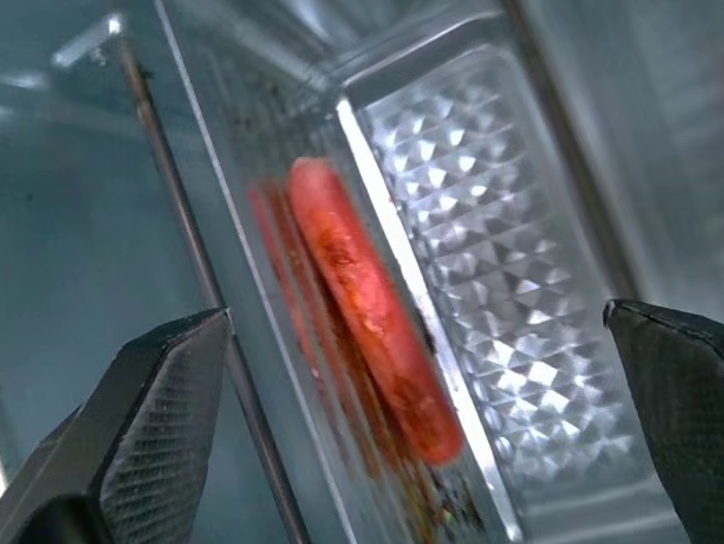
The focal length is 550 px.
### depth from camera for point (x=651, y=422)
[a] 0.01m [b] 0.02m [c] 0.04m [d] 0.09m
[d] 0.09m

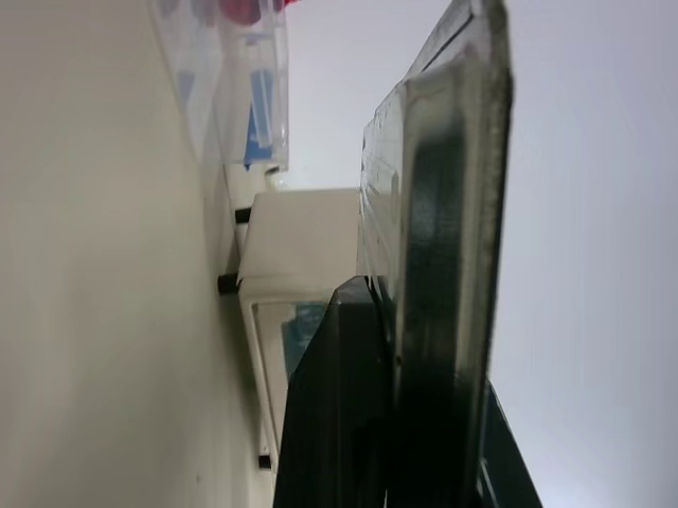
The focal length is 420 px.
### depth from camera for point (x=586, y=425)
[a] 0.79m [b] 1.23m
[a] 0.79m

